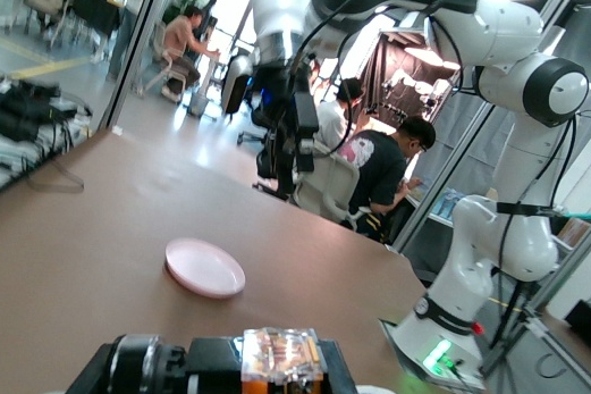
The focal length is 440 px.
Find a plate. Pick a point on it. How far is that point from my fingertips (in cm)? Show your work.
Where the fingertips would meet: at (219, 359), depth ≈ 16.4 cm
Plate: at (200, 265), depth ≈ 96.2 cm
Ahead = object depth − fingertip depth = 96.2 − 16.4 = 79.8 cm
Right of the fingertips ≈ -9.3 cm
Down from the fingertips ≈ 9.4 cm
Straight-line distance = √(ahead² + right² + down²) = √(79.8² + (-9.3)² + 9.4²) = 80.9 cm
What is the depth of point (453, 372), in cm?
103.3
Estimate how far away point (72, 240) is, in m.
0.868
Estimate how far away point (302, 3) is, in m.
0.698
